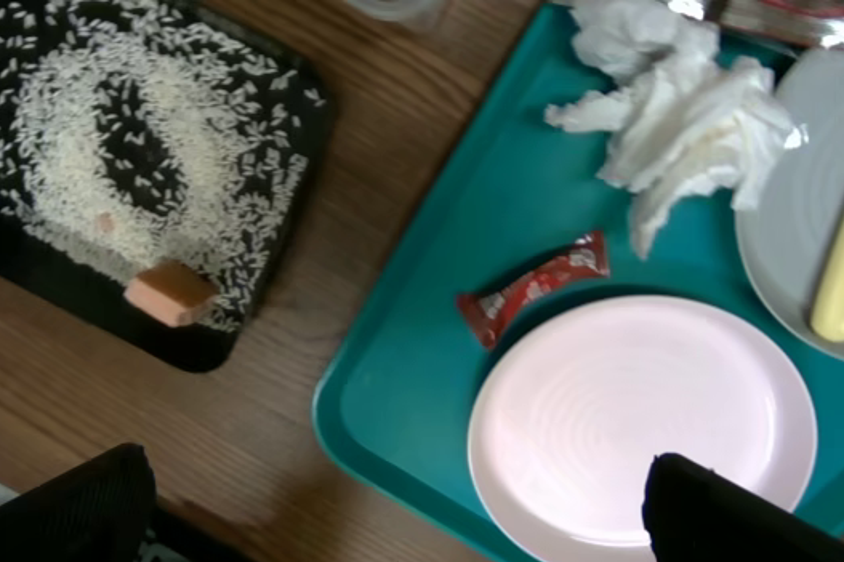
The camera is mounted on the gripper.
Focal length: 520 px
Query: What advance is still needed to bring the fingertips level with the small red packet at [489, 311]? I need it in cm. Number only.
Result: 18.3
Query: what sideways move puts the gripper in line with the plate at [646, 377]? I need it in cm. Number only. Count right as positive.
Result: 14.3
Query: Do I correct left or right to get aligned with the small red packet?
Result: right
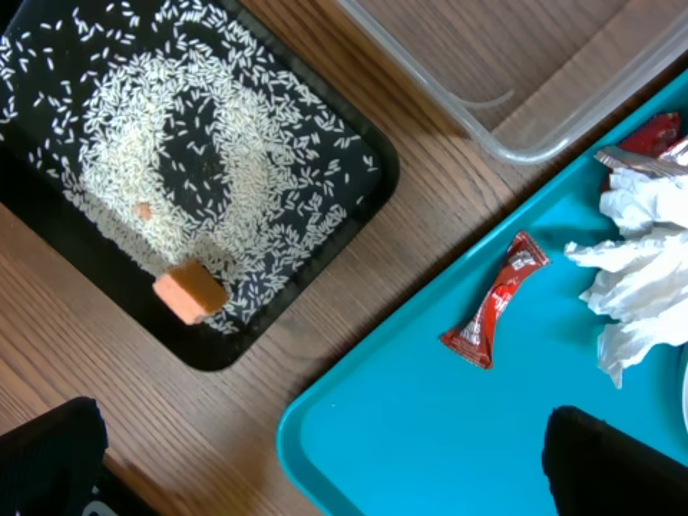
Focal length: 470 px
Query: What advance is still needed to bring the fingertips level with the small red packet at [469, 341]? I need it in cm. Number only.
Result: 16.8
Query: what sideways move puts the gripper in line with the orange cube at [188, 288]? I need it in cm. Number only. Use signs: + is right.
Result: -8.5
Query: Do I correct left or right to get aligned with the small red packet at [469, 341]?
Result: right
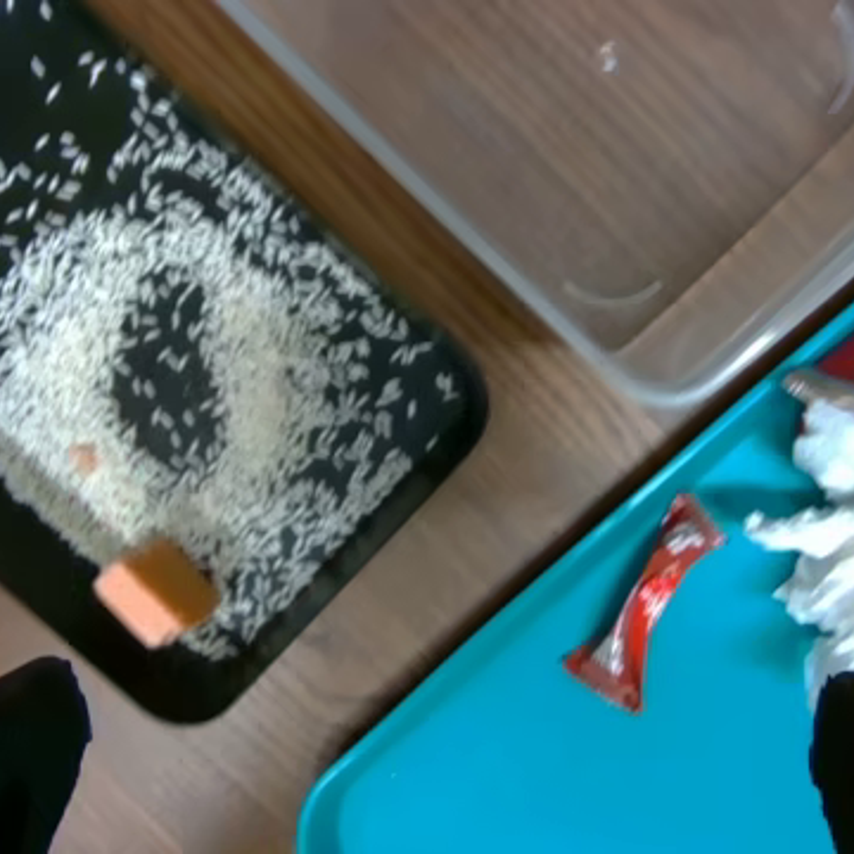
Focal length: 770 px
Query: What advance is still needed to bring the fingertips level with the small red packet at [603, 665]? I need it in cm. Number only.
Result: 16.0
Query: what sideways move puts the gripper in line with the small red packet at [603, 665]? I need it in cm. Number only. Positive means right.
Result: 6.1
